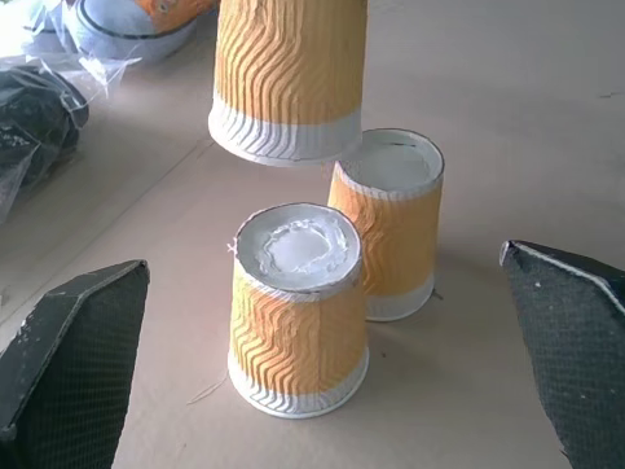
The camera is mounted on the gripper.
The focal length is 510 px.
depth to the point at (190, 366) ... 26.0 centimetres
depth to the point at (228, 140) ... 21.6 centimetres
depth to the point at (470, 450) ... 23.3 centimetres
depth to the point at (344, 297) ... 20.8 centimetres
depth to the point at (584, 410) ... 7.6 centimetres
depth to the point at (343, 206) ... 26.1 centimetres
